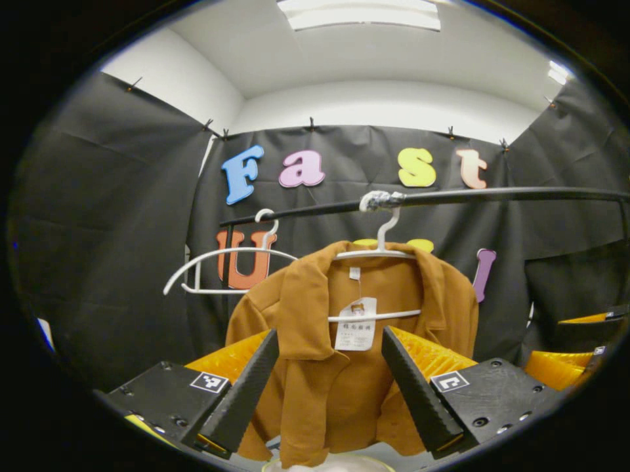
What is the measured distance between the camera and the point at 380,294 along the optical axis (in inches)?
10.00

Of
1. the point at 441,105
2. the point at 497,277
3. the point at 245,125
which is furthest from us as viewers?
the point at 245,125

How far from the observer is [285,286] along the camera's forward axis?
0.710ft

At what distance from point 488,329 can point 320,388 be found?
88.4 cm

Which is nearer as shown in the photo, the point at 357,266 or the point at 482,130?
the point at 357,266

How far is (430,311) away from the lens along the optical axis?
218 millimetres

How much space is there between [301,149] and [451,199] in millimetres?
884

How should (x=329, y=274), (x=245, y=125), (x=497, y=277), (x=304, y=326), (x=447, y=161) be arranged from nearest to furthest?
1. (x=304, y=326)
2. (x=329, y=274)
3. (x=497, y=277)
4. (x=447, y=161)
5. (x=245, y=125)

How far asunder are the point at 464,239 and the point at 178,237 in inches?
49.89

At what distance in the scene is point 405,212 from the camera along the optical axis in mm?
778

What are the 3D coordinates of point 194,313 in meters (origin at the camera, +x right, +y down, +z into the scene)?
(-0.596, 0.420, 0.838)

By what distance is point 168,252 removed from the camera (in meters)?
0.782

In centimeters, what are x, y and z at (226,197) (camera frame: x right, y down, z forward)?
(-43.7, -21.4, 95.5)

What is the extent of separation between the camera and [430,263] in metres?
0.233

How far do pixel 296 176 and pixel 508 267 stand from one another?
1064 millimetres

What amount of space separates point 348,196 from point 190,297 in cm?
90.2

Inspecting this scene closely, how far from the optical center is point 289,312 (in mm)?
206

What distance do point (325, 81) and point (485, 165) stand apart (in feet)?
5.793

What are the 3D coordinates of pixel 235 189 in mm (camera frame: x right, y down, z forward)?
(-385, -256, 943)

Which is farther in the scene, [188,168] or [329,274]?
[188,168]

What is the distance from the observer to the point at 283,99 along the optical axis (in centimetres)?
163.7

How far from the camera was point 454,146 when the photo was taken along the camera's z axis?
2.563ft

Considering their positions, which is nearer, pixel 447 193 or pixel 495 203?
pixel 447 193
